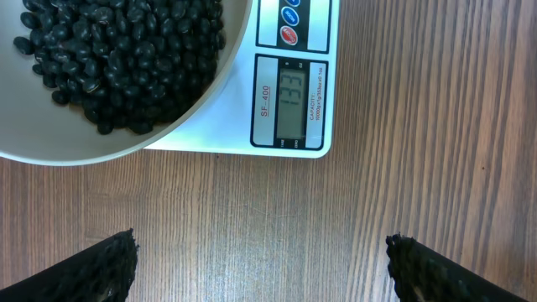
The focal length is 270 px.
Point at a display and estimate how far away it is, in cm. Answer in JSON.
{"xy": [289, 131], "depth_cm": 20.3}
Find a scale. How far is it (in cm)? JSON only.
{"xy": [267, 117], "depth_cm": 20.0}
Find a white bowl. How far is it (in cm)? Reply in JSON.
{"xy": [49, 137], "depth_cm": 14.4}
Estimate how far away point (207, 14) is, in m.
0.172
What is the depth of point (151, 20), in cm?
15.9
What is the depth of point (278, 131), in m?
0.202
